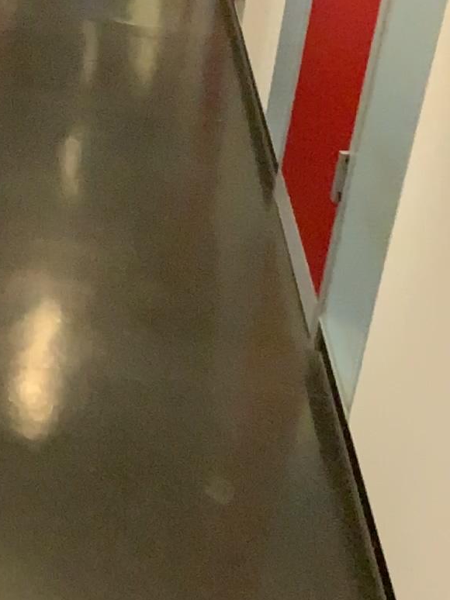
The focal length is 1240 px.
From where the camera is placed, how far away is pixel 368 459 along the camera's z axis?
2380 millimetres

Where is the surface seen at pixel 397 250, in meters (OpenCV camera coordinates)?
(0.32, -0.09, 2.31)

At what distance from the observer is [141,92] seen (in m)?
4.73

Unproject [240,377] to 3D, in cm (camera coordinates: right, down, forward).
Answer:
(4, 18, 287)

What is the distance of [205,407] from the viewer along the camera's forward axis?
274cm

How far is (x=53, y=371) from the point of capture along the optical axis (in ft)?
9.11

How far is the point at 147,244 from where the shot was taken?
3481mm

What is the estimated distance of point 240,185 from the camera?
3.99 meters

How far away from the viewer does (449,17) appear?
2156mm

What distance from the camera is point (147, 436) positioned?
8.55 feet

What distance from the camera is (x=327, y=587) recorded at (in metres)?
2.24
